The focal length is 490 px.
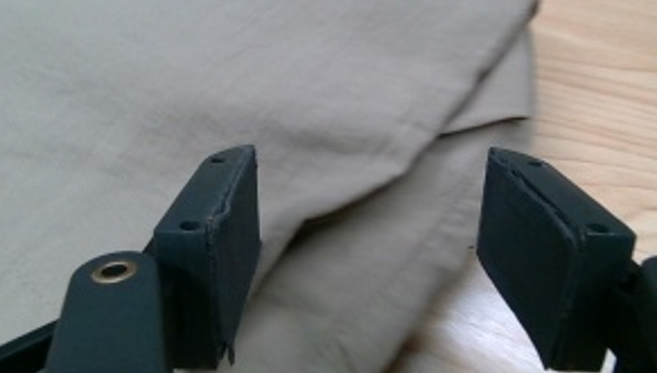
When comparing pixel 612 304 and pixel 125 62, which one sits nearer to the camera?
pixel 612 304

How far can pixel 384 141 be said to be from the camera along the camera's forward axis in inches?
4.77

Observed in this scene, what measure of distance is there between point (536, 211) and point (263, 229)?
6.0cm

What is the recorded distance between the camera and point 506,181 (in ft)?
0.29

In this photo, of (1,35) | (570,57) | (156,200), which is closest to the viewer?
(156,200)

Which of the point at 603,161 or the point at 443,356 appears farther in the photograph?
the point at 603,161

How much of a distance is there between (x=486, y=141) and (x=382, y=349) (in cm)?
6.0

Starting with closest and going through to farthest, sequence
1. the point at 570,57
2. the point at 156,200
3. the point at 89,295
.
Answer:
the point at 89,295 → the point at 156,200 → the point at 570,57

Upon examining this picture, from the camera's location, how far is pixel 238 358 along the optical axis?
10.6 centimetres

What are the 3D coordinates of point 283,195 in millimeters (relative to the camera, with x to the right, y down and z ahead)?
(-11, 2, 117)

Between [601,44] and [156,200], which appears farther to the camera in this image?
[601,44]

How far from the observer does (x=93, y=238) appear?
0.388 feet

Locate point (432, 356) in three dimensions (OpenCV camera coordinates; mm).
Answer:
(27, 43, 126)

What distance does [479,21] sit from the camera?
134 millimetres

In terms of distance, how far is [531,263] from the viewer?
0.08 metres

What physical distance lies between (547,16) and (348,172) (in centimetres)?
13.6

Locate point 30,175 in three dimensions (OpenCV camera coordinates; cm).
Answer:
(-7.7, -0.3, 12.6)

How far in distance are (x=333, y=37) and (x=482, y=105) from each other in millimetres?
44

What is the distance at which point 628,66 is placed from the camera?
180 mm

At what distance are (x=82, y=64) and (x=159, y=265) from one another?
0.292 ft

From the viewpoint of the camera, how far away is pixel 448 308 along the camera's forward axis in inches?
5.24

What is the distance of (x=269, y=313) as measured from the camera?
11.2 cm
